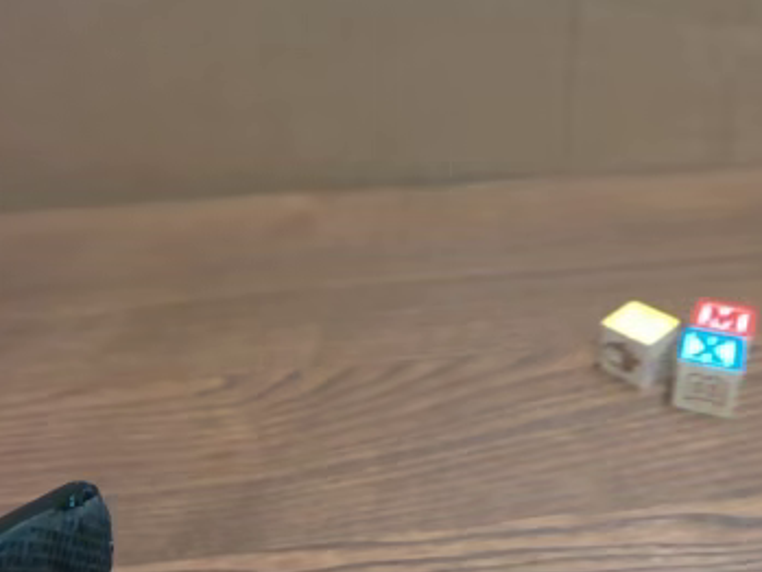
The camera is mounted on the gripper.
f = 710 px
**Question:** The yellow block located at (645, 324) sideways from the fingers: how far?
**Answer:** 3.7 inches right

**Question:** The red-edged block located at (717, 315) sideways from the fingers: how far?
**Answer:** 5.2 inches right

**Question:** tcp to the yellow block located at (645, 324) along the approach axis, how far
**Answer:** Approx. 10.0 inches

**Question:** tcp to the red-edged block located at (717, 315) along the approach axis, how far
**Answer:** Approx. 10.2 inches

